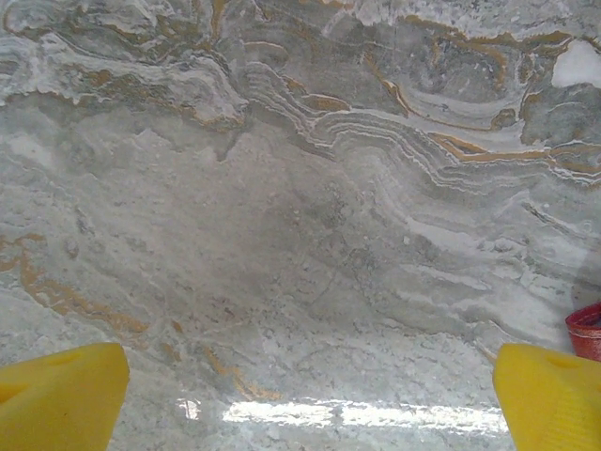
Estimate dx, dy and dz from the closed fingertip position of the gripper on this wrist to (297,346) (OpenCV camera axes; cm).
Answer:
(-0.4, 0.9, 4.1)

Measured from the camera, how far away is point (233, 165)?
13.2 centimetres

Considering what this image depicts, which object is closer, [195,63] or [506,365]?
[506,365]

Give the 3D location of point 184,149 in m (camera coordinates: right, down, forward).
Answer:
(-0.043, -0.027, 0.132)

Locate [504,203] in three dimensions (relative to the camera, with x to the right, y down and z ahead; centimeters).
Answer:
(7.3, -0.8, 13.4)

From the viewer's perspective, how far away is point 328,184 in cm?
13.3

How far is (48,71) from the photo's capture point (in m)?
0.131

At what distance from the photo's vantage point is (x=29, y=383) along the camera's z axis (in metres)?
0.069

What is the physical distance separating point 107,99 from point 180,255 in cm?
6.2

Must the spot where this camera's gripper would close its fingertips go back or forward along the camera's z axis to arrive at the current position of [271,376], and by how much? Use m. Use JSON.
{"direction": "forward", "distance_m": 0.041}

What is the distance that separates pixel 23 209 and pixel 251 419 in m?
0.112

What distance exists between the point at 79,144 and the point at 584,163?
7.26 inches

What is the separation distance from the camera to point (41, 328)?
0.133 metres

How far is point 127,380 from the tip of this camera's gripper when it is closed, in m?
0.048

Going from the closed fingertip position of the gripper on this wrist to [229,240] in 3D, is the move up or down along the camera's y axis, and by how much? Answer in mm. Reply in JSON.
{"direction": "up", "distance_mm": 30}

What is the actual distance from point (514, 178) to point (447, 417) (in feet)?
0.300

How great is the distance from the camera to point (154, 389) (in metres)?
0.134

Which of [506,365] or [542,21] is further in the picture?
[542,21]

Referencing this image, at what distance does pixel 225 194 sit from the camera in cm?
13.3

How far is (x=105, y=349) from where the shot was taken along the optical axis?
3.39 inches

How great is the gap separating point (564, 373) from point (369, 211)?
2.99 inches

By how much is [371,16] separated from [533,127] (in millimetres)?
72

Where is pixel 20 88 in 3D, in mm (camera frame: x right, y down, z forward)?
(-102, -49, 131)

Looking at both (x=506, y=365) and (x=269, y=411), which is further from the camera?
(x=269, y=411)

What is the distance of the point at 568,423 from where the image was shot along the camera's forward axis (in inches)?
2.68
